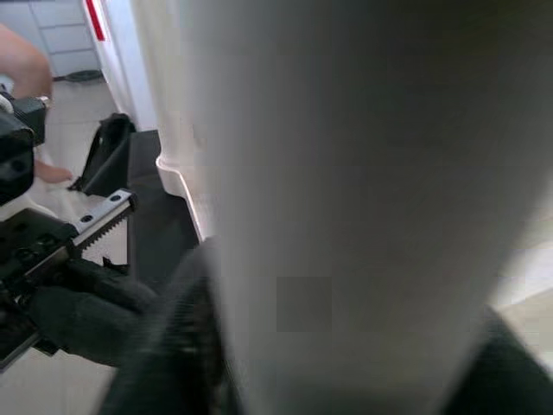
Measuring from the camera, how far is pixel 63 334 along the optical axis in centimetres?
13.2

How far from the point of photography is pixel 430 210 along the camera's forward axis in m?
0.050

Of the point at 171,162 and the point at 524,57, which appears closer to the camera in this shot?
the point at 524,57

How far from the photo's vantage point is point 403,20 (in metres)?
0.041

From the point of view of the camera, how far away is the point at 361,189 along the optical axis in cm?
4.8

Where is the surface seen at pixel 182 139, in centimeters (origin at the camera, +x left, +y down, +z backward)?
(10.7, -7.1, -38.7)

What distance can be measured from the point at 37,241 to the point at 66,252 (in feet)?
0.039

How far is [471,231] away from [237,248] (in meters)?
0.037

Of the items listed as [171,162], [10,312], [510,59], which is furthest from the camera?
[171,162]

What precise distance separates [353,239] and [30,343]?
0.487 feet

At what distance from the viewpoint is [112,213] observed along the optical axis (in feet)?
0.597

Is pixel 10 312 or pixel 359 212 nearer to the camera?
pixel 359 212

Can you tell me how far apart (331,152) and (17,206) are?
16.4 centimetres

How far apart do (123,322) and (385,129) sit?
13.2 cm

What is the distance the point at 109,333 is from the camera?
0.136 m

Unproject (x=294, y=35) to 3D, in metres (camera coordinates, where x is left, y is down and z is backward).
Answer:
(-0.002, -0.021, -0.043)

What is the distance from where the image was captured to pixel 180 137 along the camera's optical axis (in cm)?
38.4

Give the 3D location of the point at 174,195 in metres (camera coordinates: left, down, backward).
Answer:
(0.124, -0.010, -0.410)

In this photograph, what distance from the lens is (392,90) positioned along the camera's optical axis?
0.142 feet

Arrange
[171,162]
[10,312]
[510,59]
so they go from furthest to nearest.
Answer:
1. [171,162]
2. [10,312]
3. [510,59]

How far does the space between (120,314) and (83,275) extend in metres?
0.026

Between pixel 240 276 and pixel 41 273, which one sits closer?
pixel 240 276

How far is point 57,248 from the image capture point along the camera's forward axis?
0.149 metres
